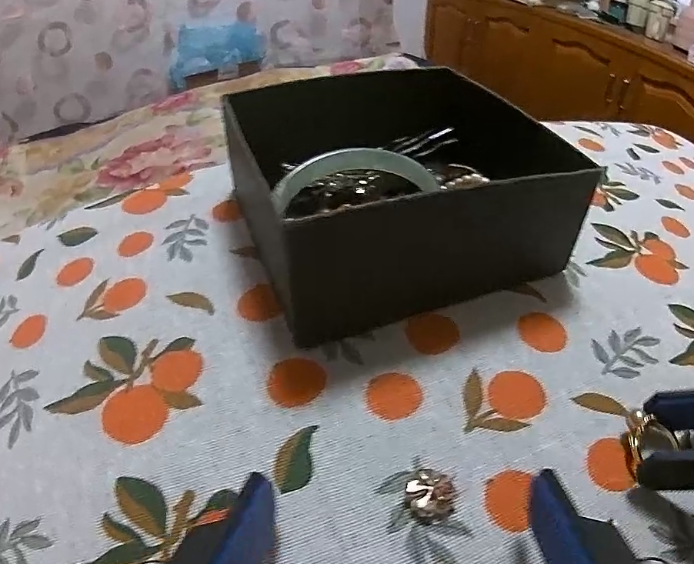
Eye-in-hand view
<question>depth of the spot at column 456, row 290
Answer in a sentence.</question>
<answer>It's about 183 millimetres away.</answer>
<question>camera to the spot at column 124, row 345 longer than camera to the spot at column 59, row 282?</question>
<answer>no</answer>
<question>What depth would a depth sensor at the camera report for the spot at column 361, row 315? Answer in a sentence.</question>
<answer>It's about 171 millimetres away.</answer>
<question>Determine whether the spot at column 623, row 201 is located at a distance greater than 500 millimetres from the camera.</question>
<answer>no</answer>
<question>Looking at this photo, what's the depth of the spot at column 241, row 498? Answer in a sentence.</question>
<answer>The depth is 99 millimetres.</answer>
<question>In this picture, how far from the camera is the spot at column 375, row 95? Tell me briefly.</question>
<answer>About 248 millimetres.</answer>
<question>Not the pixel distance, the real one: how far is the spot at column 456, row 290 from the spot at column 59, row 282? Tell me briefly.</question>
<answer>Roughly 192 millimetres in a straight line.</answer>
